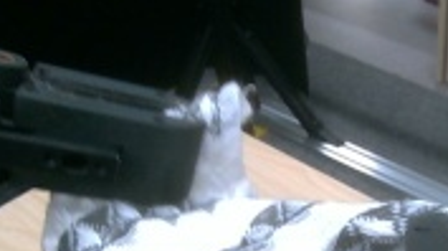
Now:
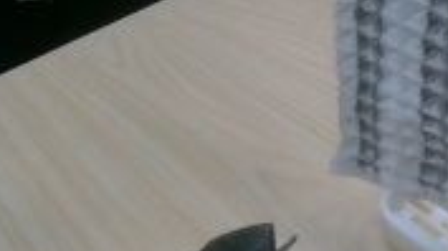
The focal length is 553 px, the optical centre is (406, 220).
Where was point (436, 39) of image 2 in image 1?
out of view
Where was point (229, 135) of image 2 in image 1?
out of view
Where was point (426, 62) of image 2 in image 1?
out of view
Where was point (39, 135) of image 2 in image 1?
out of view
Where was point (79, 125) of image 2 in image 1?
out of view
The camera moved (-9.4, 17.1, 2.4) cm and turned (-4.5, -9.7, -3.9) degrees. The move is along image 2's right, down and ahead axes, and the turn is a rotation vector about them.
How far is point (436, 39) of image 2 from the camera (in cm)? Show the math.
Match in image 1: out of view, so can't triangulate
Depth by eye ~ 19.7 cm
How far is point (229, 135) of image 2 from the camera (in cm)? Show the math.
Match in image 1: out of view, so can't triangulate
Depth by eye ~ 39.4 cm
